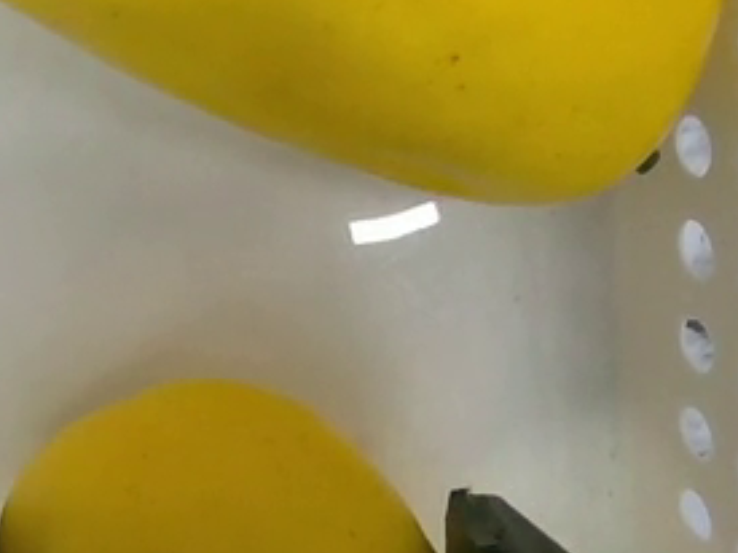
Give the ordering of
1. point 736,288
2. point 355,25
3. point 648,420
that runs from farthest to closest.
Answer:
point 648,420, point 736,288, point 355,25

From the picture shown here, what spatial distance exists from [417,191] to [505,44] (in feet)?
0.18

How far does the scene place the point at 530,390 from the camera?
177 millimetres

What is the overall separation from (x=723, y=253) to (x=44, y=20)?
0.308ft

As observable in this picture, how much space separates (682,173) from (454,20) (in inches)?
2.40

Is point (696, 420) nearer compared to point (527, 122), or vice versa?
point (527, 122)

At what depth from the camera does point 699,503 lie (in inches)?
6.81

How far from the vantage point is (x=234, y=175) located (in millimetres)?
155

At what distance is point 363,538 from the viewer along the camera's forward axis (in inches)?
5.03

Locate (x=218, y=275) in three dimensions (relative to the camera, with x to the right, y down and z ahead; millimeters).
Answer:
(-23, 0, 159)

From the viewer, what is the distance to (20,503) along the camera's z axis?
129 millimetres

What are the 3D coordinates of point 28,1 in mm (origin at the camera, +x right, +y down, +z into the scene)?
(-35, -28, 110)

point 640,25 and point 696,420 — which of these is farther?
point 696,420

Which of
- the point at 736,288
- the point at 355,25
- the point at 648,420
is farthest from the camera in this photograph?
the point at 648,420

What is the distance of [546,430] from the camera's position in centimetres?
18.0

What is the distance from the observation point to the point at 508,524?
12.6 centimetres

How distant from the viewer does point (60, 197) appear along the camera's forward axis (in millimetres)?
150

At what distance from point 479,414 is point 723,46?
2.71 inches

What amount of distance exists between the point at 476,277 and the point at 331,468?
4.8cm

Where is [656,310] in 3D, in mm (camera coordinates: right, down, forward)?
(44, 6, 168)

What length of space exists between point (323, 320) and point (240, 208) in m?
0.02

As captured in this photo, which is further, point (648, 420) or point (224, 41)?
point (648, 420)

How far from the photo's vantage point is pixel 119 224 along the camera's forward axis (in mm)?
153
